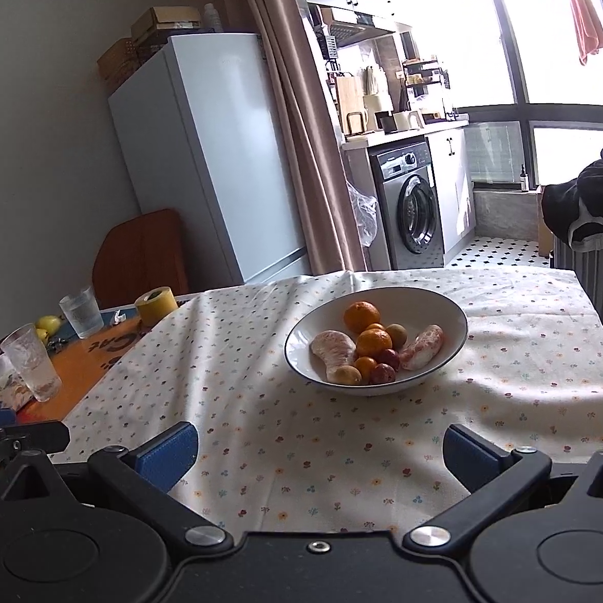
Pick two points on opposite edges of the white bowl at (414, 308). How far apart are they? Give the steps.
Actual size ≈ 20.1 cm
Opposite edges: (285, 355), (466, 328)
Size in the image = √((466 - 285)² + (355 - 328)²) = 183 px
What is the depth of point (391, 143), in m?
1.748
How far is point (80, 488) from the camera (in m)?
0.074
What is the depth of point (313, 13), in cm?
129.5
